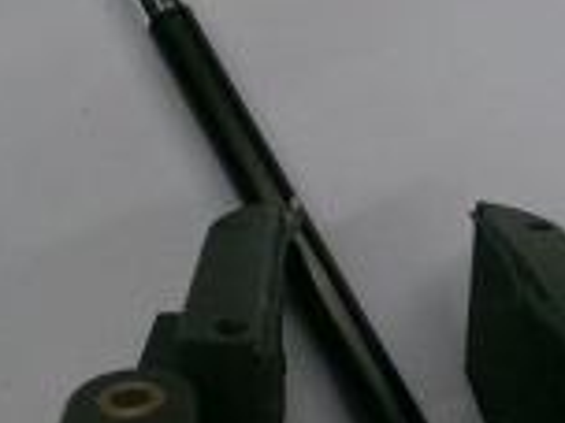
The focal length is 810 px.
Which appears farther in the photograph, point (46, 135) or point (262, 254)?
point (46, 135)

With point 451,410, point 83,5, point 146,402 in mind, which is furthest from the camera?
point 83,5

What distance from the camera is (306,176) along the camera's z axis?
0.118 m

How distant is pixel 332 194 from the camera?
4.62 inches

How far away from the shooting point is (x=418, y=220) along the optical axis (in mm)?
116

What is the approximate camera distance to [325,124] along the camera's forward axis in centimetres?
12.1

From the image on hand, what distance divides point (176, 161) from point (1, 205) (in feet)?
0.086

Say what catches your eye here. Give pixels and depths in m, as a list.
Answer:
- thin black makeup brush (250,153): 0.117 m

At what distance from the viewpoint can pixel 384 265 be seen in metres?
0.114

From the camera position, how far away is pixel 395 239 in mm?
115

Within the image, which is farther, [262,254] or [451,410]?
[451,410]

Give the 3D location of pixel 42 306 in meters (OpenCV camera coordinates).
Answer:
(-0.034, 0.013, 0.113)

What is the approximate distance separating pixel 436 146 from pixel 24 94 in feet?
0.206

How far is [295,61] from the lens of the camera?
0.407 ft

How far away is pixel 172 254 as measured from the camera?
0.377ft

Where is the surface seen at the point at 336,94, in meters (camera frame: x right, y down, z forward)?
(0.008, -0.018, 0.122)
